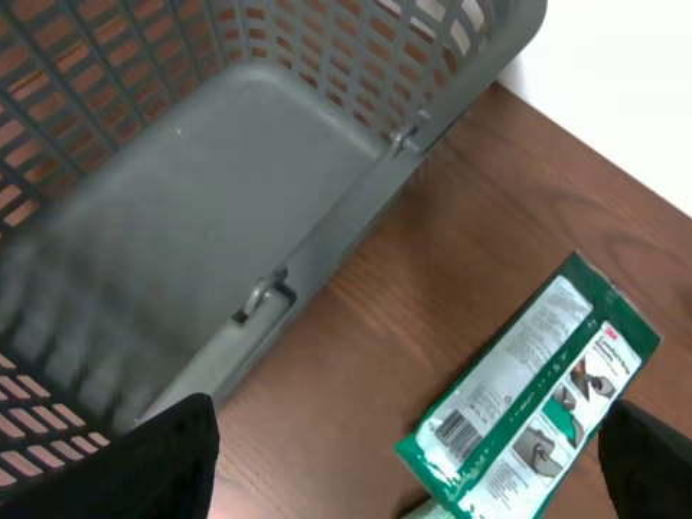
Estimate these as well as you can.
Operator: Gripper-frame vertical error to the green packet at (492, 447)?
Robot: 267 millimeters down.
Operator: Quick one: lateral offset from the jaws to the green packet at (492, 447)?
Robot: 71 millimeters to the right.
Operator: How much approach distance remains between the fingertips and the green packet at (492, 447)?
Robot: Approximately 235 millimeters.
